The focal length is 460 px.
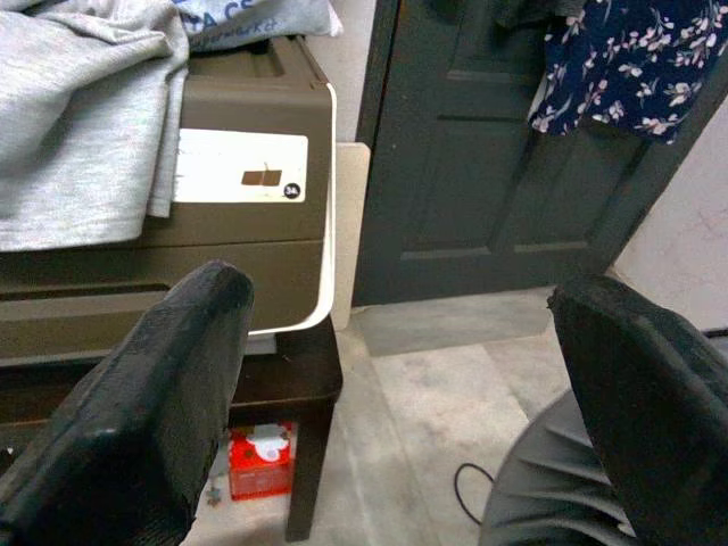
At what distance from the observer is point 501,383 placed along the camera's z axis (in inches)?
41.15

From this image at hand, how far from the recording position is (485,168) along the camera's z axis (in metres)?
0.988

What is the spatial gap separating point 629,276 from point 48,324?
4.459 feet

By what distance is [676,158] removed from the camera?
1.108 meters

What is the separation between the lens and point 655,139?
922 millimetres

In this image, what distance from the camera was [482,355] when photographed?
1100mm

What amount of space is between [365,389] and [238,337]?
3.055 ft

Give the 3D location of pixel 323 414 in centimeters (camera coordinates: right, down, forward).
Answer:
(-4.4, 16.5, 53.2)

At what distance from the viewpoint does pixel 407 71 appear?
0.813 meters

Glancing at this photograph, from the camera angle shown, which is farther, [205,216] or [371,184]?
[371,184]

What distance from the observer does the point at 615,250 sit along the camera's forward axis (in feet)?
4.214

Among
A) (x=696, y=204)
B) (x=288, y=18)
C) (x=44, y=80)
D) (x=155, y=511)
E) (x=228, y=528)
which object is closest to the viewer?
(x=155, y=511)

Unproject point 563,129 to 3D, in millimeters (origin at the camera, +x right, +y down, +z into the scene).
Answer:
(358, -253, 815)

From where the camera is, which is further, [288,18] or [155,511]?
[288,18]

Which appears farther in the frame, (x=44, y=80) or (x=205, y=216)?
(x=205, y=216)

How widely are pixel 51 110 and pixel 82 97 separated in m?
0.020

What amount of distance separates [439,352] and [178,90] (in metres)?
0.907

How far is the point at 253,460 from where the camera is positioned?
2.451 feet

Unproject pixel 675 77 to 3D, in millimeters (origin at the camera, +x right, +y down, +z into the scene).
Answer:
(586, -363, 859)

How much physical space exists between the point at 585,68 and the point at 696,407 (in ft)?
2.771

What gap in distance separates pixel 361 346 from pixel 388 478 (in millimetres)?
304

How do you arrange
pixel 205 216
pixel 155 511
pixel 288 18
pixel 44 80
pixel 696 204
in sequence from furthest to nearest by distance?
pixel 696 204
pixel 288 18
pixel 205 216
pixel 44 80
pixel 155 511

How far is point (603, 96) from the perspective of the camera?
0.894 m
